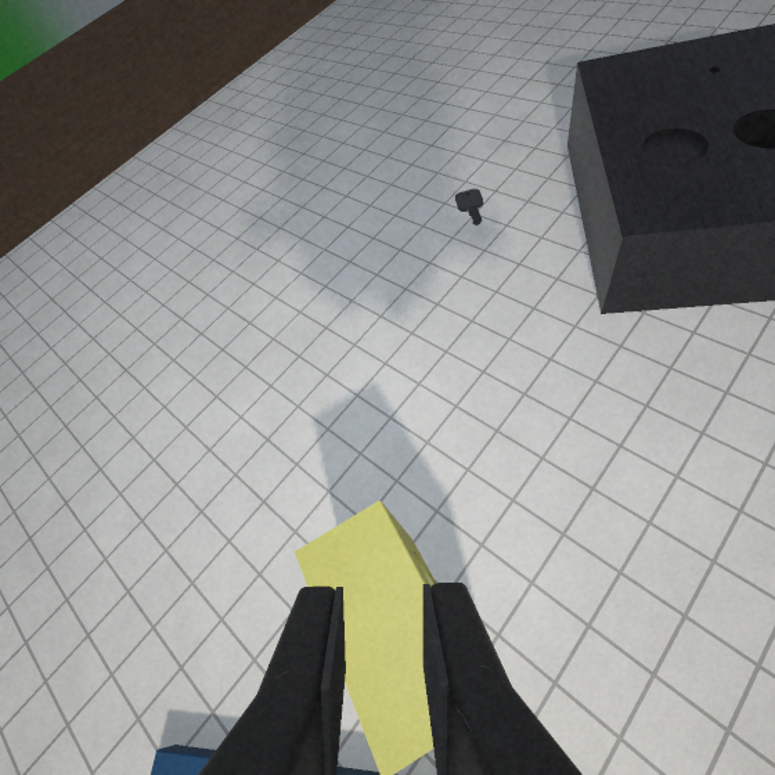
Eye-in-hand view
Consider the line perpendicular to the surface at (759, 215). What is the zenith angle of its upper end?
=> about 2 degrees
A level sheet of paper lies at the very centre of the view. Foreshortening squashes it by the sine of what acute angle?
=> about 57 degrees
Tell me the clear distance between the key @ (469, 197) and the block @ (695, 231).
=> about 6.9 cm
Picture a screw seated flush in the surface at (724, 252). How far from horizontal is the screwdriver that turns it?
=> about 0 degrees
